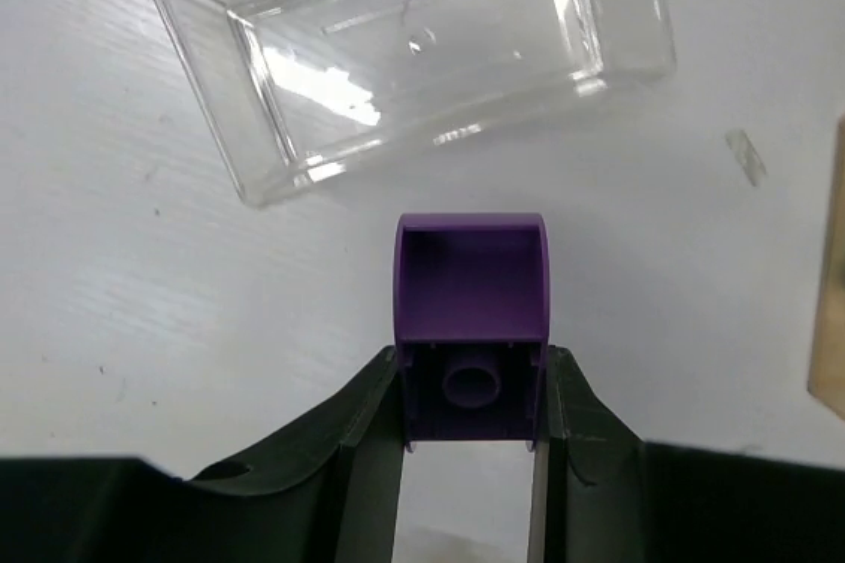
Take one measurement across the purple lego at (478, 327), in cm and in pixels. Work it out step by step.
Physical size ≈ 3.4 cm
Endpoints: (394, 327), (548, 327)
Size in the image = 548 - 394 = 154 px
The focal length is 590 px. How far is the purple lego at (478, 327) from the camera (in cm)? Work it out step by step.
Depth = focal length * physical size / size in the image = 590 * 3.4 / 154 = 13.0 cm
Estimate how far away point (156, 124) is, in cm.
24.9
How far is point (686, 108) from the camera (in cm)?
27.3
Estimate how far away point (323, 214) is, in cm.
26.9
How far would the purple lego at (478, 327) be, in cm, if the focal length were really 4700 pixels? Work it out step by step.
Depth = focal length * physical size / size in the image = 4700 * 3.4 / 154 = 103.8 cm
